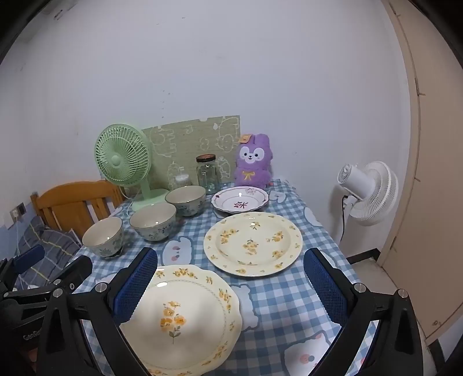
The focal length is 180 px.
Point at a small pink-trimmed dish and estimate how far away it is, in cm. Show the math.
Location: (239, 201)
Endpoints: (212, 203), (268, 196)
Size in pixels = √((268 − 212)² + (203 − 196)²) = 56 px
Real size ≈ 17.3 cm
Depth = focal length × real size / size in pixels = 180 × 17.3 / 56 = 55.6 cm
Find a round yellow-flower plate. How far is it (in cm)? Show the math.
Location: (252, 243)
Endpoints: (203, 244), (302, 244)
Size in pixels = 302 − 203 = 99 px
Real size ≈ 19.9 cm
Depth = focal length × real size / size in pixels = 180 × 19.9 / 99 = 36.2 cm
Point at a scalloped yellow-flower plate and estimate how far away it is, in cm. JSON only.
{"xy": [185, 318], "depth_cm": 22.7}
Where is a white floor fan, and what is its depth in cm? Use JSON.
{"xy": [367, 192], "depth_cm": 55.7}
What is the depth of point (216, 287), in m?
0.26
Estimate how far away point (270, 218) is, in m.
0.42
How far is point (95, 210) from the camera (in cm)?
74.7
